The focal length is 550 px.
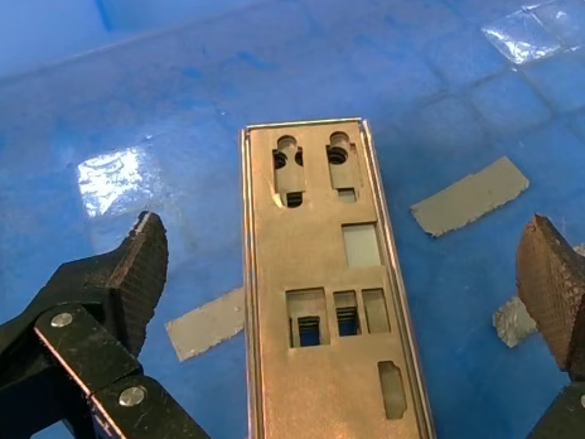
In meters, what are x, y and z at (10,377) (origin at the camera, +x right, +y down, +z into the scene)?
(-0.051, 0.028, 0.101)

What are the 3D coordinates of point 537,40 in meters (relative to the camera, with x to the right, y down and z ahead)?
(0.112, -0.082, 0.243)

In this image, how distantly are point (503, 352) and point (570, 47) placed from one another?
0.152 metres

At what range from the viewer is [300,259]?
165mm

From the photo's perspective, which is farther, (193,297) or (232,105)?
(232,105)

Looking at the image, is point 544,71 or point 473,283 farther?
point 544,71

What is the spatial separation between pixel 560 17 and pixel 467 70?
0.202ft

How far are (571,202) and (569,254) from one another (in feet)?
0.240

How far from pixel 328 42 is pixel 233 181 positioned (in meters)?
0.087

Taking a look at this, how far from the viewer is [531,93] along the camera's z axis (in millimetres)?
225

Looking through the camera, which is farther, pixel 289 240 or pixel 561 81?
pixel 561 81

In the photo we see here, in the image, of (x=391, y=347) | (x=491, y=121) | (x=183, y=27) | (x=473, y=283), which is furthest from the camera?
(x=183, y=27)

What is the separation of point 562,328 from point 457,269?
59 millimetres

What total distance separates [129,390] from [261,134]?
0.121m

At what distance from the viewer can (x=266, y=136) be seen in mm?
193

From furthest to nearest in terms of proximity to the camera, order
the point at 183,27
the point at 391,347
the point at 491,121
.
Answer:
the point at 183,27
the point at 491,121
the point at 391,347

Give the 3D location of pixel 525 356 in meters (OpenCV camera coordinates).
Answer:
(0.070, 0.041, 0.164)

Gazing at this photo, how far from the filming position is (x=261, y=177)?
7.20 inches

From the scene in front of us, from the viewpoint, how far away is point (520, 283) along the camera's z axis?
153 mm

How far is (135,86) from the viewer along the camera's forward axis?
0.786ft

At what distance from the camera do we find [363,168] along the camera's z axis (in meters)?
0.183

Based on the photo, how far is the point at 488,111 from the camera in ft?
0.724

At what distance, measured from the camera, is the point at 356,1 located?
26.5cm
